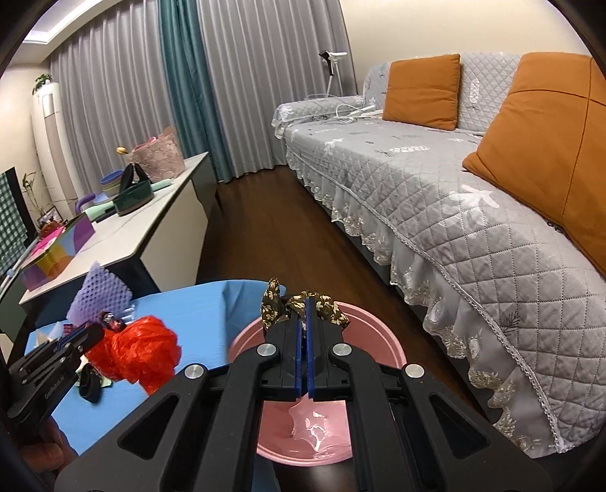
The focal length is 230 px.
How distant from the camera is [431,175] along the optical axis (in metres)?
0.362

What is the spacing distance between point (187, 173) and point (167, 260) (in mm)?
483

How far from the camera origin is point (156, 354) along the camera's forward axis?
149 millimetres

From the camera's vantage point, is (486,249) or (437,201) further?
(437,201)

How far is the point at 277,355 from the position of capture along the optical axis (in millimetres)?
74

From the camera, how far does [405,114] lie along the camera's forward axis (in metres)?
0.957

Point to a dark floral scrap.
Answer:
(300, 305)

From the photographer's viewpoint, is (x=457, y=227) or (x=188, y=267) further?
(x=188, y=267)

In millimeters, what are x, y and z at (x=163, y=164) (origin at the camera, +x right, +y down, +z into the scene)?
(-539, -328, 743)

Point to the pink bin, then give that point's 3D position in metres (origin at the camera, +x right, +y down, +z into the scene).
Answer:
(373, 333), at (0.104, 0.125, 0.316)

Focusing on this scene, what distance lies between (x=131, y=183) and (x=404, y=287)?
886 mm

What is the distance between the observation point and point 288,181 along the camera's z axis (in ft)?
5.686

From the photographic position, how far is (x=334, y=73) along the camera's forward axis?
1.615 metres

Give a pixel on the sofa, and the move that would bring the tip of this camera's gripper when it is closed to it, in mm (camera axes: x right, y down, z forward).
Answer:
(436, 197), offset (222, -123, 209)

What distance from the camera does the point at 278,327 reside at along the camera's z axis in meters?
0.092

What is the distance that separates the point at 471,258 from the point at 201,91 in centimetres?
218.3

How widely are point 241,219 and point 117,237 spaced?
926 millimetres

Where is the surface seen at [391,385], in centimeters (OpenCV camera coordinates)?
(2.8, 4.4, 6.1)

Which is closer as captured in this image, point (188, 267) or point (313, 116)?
point (188, 267)

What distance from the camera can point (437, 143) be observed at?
564mm
